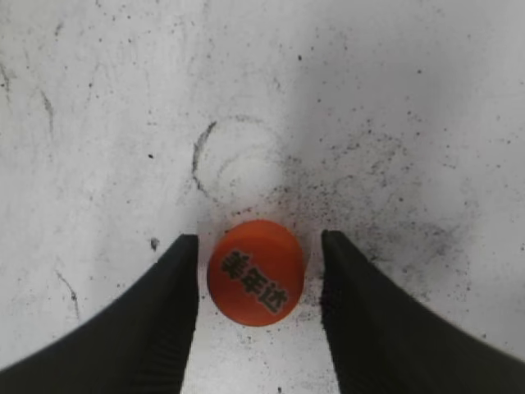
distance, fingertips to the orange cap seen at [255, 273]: 0.6 cm.
